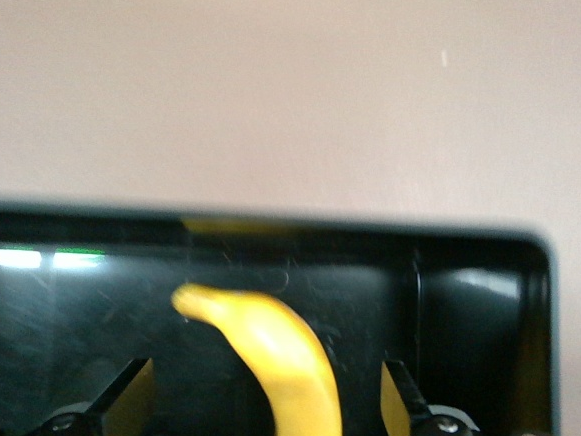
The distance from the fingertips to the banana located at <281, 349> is 1.6 cm.
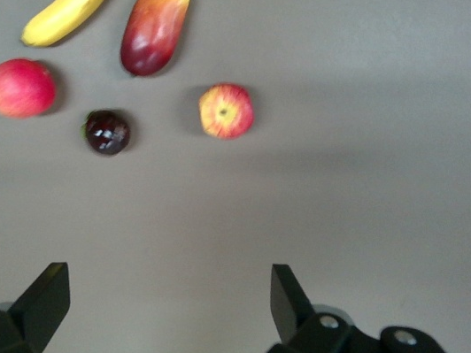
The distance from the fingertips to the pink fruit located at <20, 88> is 34.1 cm.
